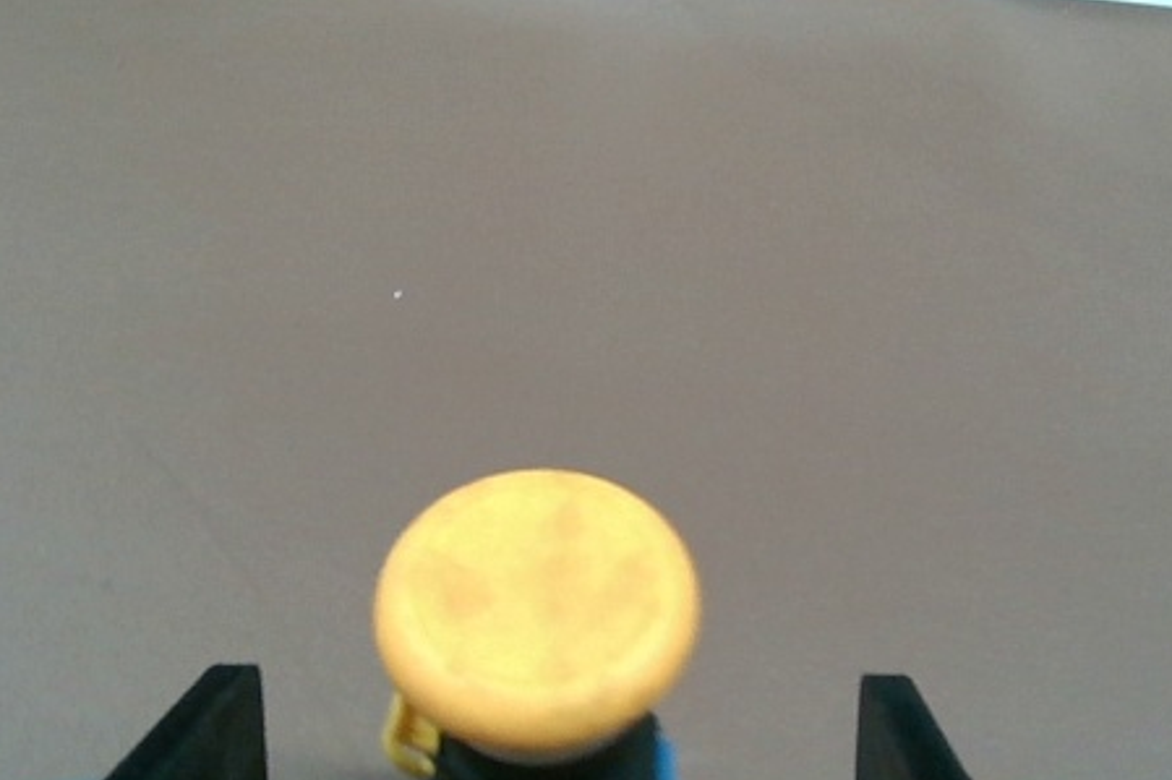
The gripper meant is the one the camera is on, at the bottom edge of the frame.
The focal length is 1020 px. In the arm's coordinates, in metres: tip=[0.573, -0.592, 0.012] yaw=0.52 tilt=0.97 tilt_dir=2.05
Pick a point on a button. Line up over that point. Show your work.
Button: at (539, 606)
Spot straight below the gripper: (563, 745)
Error right in the picture ≈ -0.002 m
Error up in the picture ≈ -0.018 m (measured parallel to the ground, though from here the point appears above the landing spot)
Picture right, in the arm's axes = (cos(yaw), sin(yaw)) = (cos(0.52), sin(0.52)) = (0.868, 0.497)
Picture up, in the arm's axes = (-sin(yaw), cos(yaw)) = (-0.497, 0.868)
Move = error right × picture right + error up × picture up = -0.002 × (0.868, 0.497) + (-0.018) × (-0.497, 0.868) = (0.007, -0.017) m
Goal = tip + move = (0.573, -0.592) + (0.007, -0.017) = (0.580, -0.609) m
Length of the move = √(0.007² + (-0.017)²) = 0.018 m
Lined up before moving (within 0.02 m)? 0.018 < 0.02, so yes
